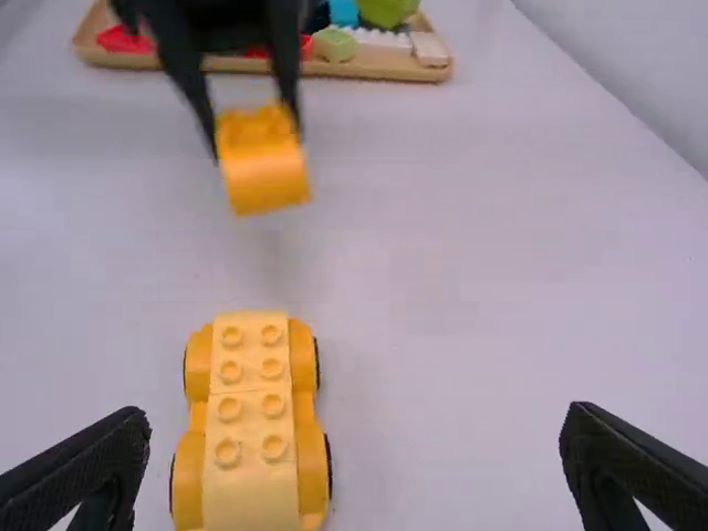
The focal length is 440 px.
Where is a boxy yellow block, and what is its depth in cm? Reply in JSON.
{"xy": [261, 157], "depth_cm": 17.2}
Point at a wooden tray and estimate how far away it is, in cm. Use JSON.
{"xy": [396, 69], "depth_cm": 44.0}
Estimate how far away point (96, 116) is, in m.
0.347
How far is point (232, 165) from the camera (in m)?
0.169
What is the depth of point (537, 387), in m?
0.230
